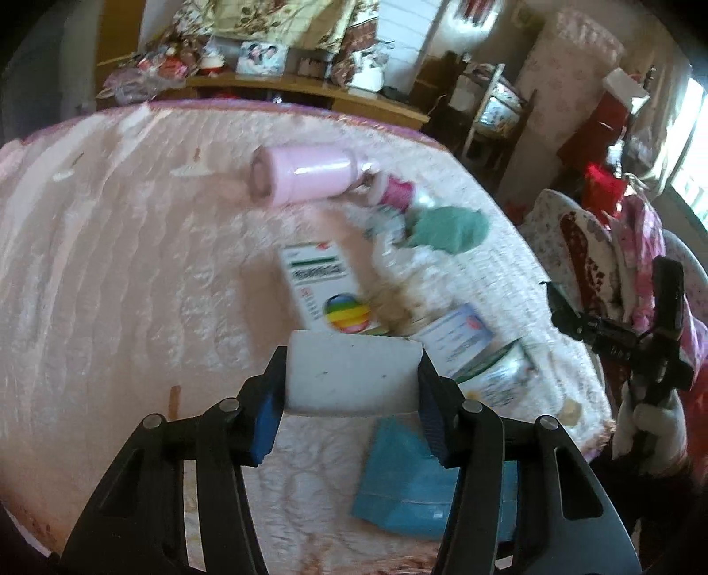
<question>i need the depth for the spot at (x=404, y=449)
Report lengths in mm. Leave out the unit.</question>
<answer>148</answer>
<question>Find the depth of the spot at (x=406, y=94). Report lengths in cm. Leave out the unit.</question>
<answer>141.0</answer>
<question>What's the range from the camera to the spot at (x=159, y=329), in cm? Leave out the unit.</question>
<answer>16.8</answer>
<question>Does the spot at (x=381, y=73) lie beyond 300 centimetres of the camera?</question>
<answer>No.</answer>
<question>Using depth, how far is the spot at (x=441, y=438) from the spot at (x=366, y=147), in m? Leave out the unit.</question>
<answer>0.546</answer>
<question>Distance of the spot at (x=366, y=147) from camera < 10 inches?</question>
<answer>No.</answer>
